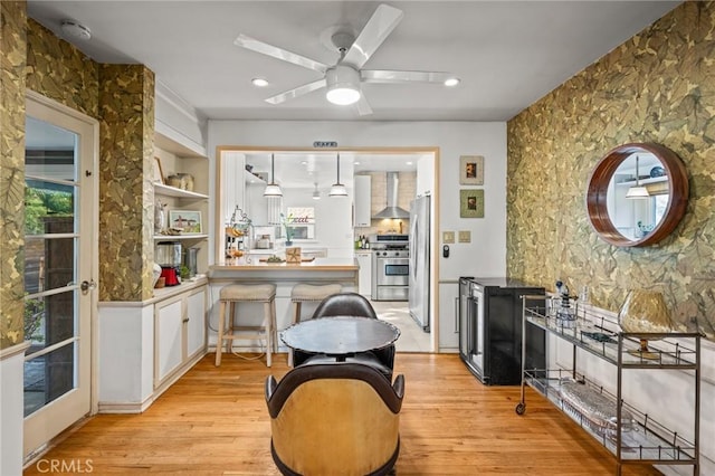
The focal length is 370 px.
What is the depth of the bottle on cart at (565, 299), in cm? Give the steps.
Opposite edges: (562, 280), (563, 327)
Physical size ≈ 32.2 cm
Size in pixels = √((563 − 562)² + (327 − 280)²) = 47 px
Distance from the camera = focal length × physical size / size in pixels = 370 × 32.2 / 47 = 253.5 cm
